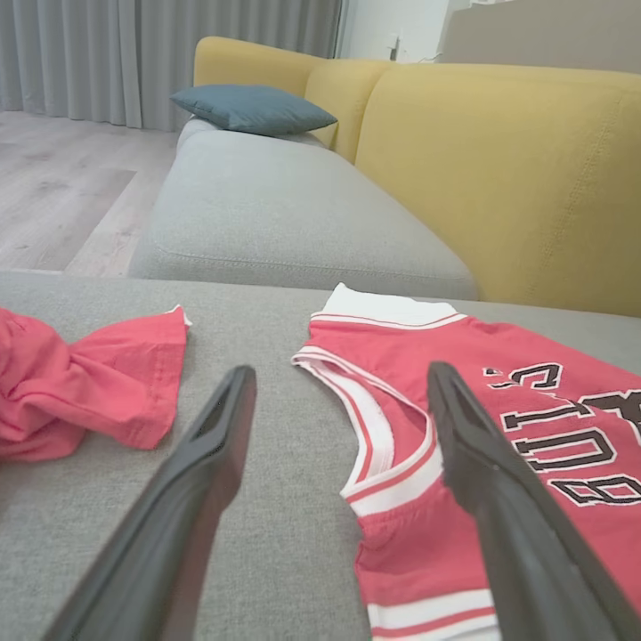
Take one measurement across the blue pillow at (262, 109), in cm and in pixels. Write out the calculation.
Real size ≈ 56.9 cm
Edge pixels: (180, 107), (327, 112)
Size in the image = √((327 - 180)² + (112 - 107)²) = 147 px
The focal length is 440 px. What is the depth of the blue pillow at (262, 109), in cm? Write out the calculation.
Depth = focal length · real size / size in the image = 440 · 56.9 / 147 = 170.3 cm
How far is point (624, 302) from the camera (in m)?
0.749
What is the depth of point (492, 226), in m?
0.788
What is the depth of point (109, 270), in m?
1.213
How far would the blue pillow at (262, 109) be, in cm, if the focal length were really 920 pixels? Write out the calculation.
Depth = focal length · real size / size in the image = 920 · 56.9 / 147 = 356.1 cm
